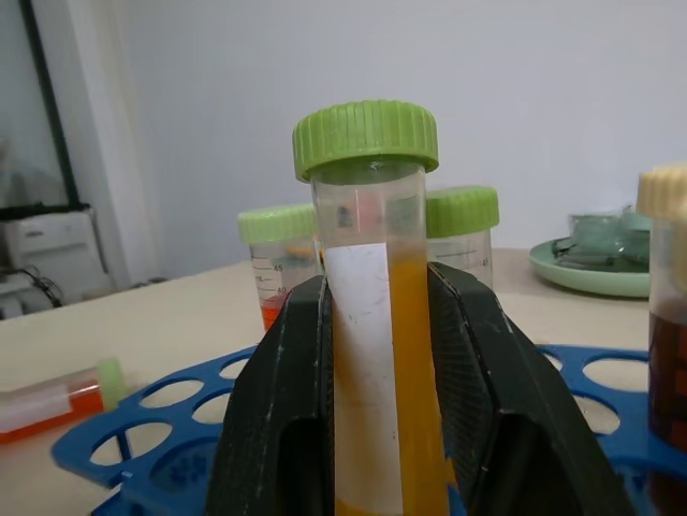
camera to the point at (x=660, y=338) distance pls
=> Estimated at 0.122 m.
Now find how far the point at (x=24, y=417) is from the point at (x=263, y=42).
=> ~0.756 m
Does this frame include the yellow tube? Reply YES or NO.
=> YES.
